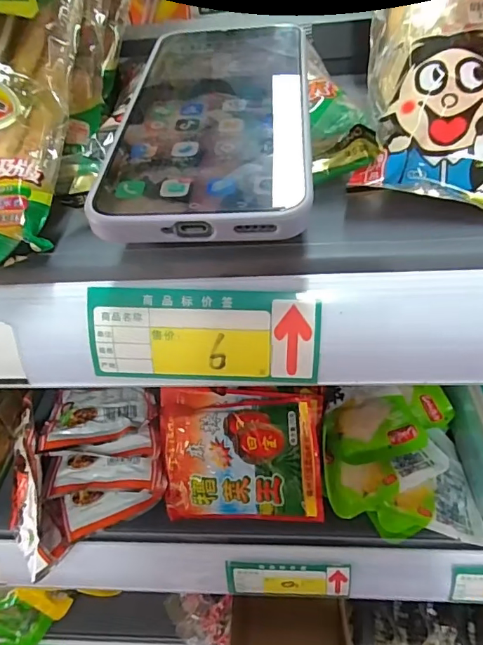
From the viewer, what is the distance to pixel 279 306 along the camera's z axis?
0.577 ft

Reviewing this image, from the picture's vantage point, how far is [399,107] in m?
0.202

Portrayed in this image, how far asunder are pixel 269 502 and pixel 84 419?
0.160m

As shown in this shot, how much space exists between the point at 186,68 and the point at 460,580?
0.374 metres

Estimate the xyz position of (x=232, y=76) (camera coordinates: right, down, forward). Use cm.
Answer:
(-0.4, -10.7, 20.2)

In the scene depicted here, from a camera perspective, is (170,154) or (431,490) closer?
(170,154)

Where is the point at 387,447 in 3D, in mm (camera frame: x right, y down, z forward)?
(112, 96, 358)

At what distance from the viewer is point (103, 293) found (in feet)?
0.600

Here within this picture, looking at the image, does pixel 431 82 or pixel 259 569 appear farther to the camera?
pixel 259 569

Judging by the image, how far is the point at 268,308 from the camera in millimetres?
176

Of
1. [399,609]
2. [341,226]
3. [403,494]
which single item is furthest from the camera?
[399,609]

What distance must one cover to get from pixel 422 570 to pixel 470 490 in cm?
6.9

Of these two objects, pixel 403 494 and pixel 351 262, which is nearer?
pixel 351 262

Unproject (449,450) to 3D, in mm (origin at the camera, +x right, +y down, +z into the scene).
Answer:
(172, 106, 385)

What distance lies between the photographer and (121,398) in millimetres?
395

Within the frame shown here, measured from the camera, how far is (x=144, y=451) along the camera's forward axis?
38.2cm

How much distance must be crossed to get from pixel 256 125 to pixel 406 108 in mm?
72

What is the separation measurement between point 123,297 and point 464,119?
0.158 m

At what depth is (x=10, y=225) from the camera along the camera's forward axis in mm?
181

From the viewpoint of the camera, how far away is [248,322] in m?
0.179

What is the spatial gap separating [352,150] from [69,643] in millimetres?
667

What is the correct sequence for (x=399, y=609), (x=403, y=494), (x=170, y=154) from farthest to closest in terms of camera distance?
(x=399, y=609), (x=403, y=494), (x=170, y=154)

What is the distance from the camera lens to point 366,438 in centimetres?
36.4
